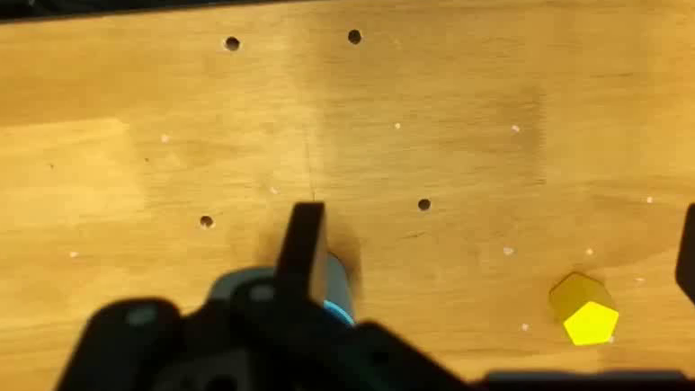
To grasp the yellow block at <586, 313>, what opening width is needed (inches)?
roughly 1.7 inches
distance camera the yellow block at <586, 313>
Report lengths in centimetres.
I'd estimate 50.5 centimetres.
